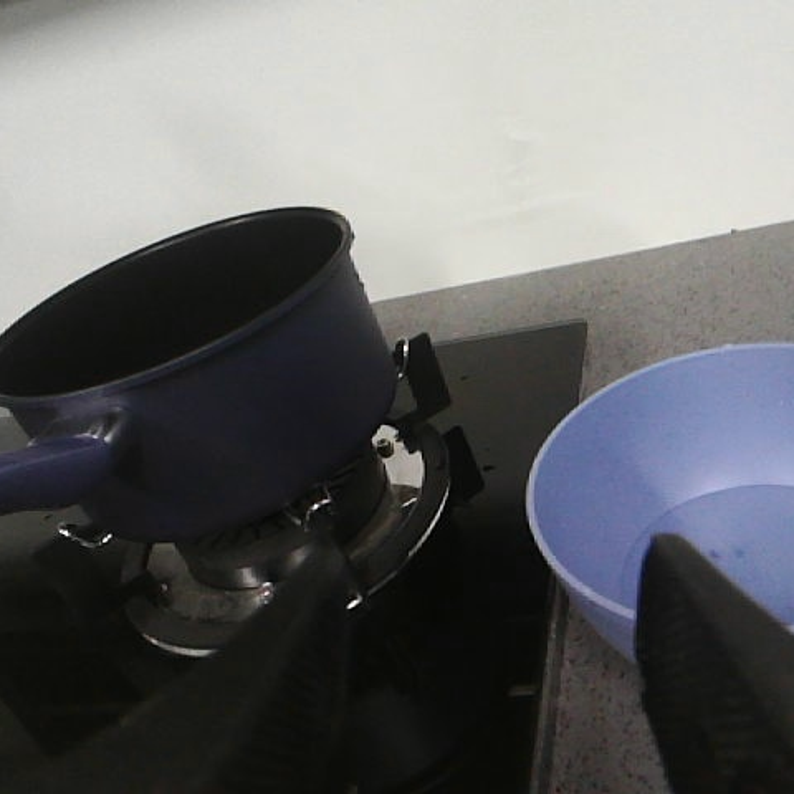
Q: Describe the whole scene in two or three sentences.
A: A dark blue pot with a matching handle sits on the burner of a black gas stove. To its right, a light blue bowl rests on a speckled grey counter, with a plain white wall behind. Two dark gripper fingers reach in from the bottom of the view.
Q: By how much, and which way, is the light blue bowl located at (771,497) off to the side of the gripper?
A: 11.3 centimetres to the right
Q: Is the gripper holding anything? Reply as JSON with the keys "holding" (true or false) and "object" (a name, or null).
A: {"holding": false, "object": null}
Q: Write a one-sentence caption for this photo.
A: A dark blue pot on a gas stove beside a light blue bowl, seen from above a robot gripper's fingers.
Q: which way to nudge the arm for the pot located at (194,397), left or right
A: left
